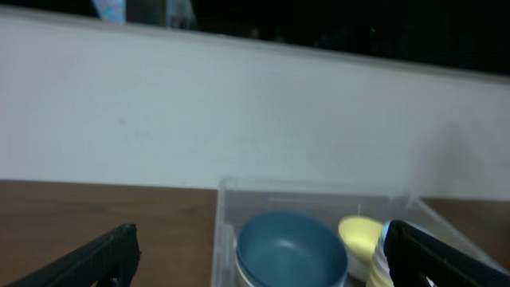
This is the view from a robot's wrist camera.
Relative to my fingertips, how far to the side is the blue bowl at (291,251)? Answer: 6.1 centimeters to the right
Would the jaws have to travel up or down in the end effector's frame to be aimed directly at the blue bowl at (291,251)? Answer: down
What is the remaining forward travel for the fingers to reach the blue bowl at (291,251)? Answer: around 24.8 centimeters
